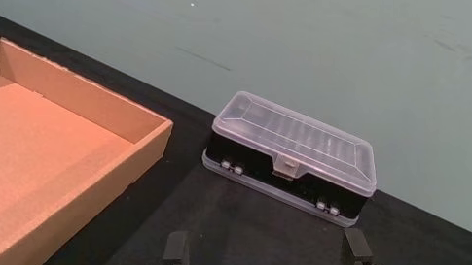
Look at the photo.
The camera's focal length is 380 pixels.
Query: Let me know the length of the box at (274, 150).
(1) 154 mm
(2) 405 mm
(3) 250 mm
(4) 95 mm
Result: (1)
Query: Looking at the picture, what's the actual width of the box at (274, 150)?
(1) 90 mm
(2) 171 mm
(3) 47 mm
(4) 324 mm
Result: (1)
